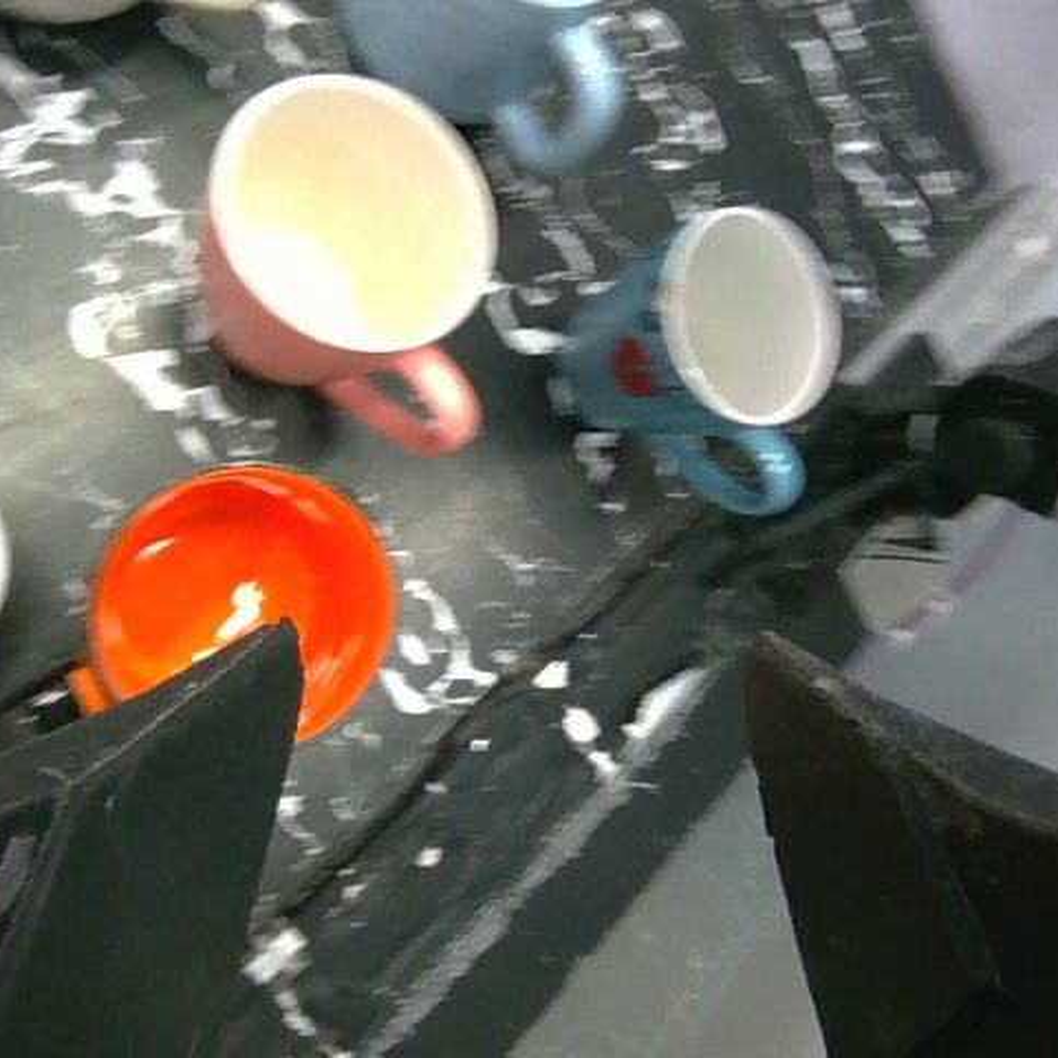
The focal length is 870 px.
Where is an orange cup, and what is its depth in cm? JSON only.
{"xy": [239, 549], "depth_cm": 31.6}
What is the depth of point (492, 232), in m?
0.390
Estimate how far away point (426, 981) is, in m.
0.360
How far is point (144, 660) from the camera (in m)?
0.304
